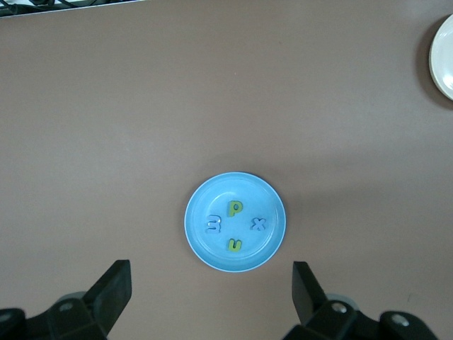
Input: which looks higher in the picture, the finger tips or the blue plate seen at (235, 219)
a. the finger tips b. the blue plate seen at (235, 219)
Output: b.
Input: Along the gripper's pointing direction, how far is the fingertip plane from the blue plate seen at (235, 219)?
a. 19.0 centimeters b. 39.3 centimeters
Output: b.
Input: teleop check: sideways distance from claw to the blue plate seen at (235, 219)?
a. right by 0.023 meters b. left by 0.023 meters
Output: a.
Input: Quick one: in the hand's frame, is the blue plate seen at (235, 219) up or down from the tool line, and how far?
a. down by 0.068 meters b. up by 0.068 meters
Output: a.
